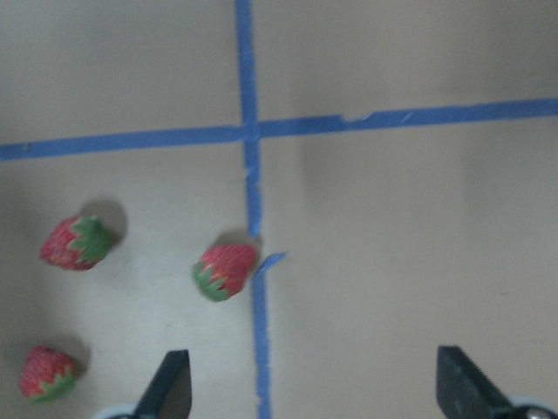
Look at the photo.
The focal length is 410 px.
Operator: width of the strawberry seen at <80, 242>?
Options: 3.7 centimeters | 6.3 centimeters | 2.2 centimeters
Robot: 3.7 centimeters
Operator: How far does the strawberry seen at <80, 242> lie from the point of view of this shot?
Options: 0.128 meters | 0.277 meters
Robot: 0.277 meters
